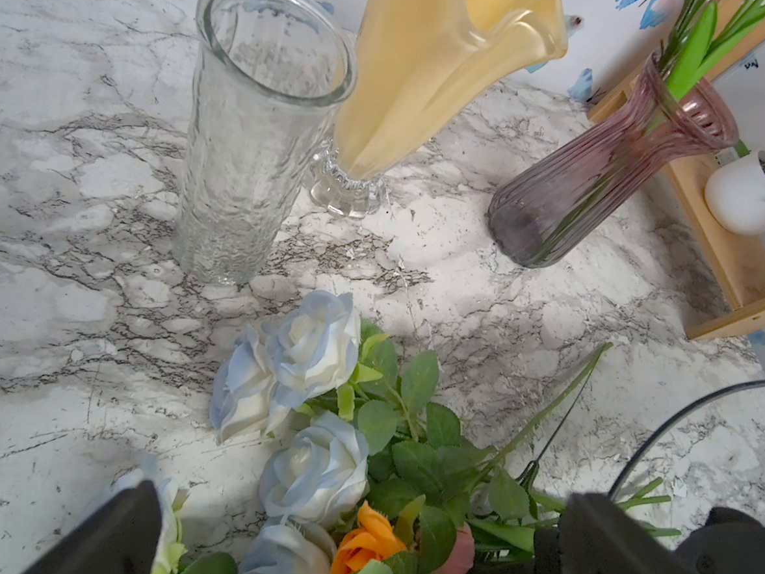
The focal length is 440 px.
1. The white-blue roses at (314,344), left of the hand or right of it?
Left.
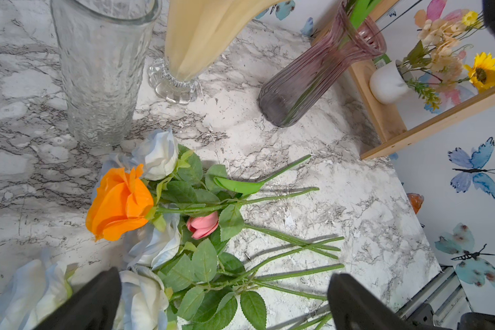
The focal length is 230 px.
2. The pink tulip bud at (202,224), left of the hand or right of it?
Left.
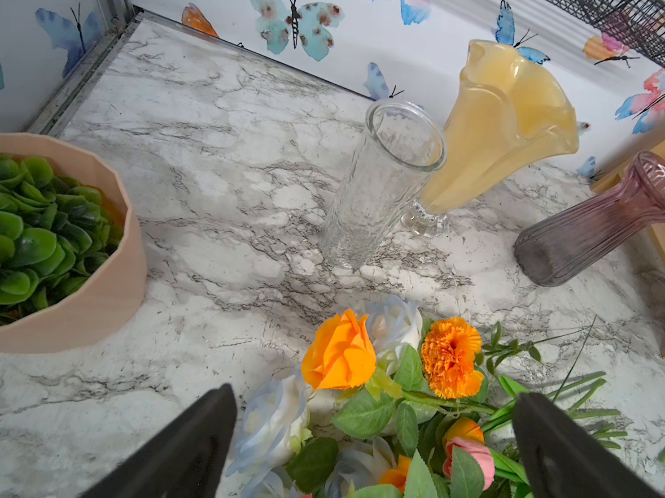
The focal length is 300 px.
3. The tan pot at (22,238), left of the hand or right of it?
Left.
